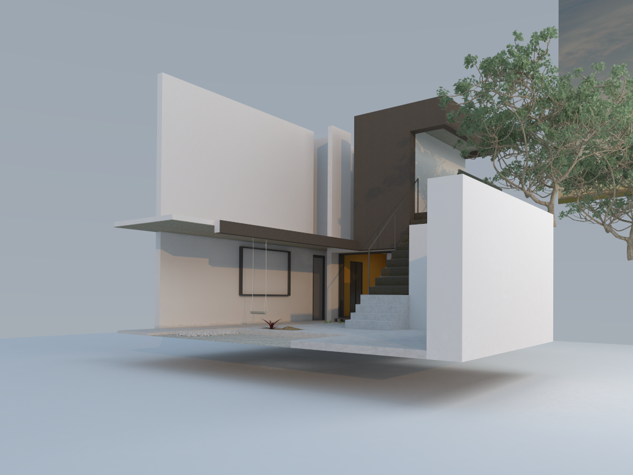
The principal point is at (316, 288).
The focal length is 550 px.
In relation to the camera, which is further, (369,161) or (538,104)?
(369,161)

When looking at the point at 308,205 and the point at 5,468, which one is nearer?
the point at 5,468

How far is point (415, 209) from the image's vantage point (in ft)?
47.4

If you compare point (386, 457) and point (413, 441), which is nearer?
point (386, 457)

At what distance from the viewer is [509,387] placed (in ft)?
28.9

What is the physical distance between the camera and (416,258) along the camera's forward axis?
11.7 meters

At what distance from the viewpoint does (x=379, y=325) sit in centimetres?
1135

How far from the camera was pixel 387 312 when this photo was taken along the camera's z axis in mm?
11687

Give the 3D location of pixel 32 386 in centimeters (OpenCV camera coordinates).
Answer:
(-447, 153, 859)

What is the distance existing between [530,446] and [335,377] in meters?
4.73

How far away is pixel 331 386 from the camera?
8797 mm

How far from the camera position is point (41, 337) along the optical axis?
18.2 meters

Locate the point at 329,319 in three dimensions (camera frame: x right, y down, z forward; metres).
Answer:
(0.37, 0.90, 16.13)

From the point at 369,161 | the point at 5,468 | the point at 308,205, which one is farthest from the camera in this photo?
the point at 308,205

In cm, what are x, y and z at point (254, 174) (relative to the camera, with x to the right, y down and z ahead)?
(-166, -310, 1474)

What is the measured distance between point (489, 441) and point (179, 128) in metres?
10.3

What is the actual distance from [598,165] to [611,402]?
12.3 metres

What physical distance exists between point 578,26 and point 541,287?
18.9 m

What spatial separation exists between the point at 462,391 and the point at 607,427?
8.03ft

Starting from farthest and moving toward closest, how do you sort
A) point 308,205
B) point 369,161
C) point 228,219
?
point 308,205
point 369,161
point 228,219

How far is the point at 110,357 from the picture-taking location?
12.6 meters

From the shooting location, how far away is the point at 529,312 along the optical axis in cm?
900

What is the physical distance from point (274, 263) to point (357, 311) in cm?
398
